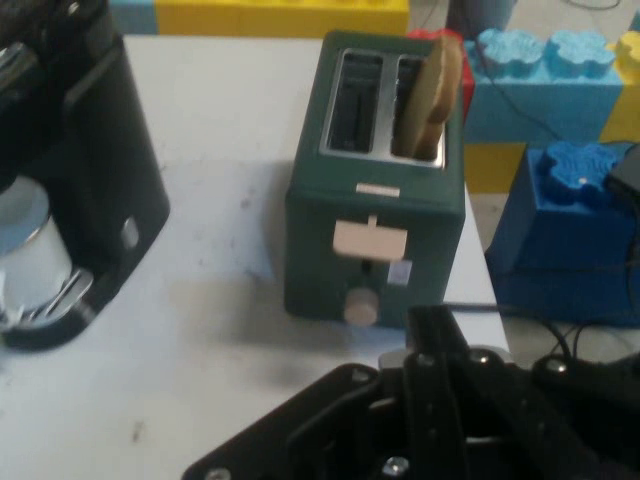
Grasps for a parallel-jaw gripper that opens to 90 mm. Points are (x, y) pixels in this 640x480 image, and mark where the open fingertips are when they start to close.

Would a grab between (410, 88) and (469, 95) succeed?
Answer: Yes

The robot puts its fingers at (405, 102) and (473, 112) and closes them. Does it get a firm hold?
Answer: Yes

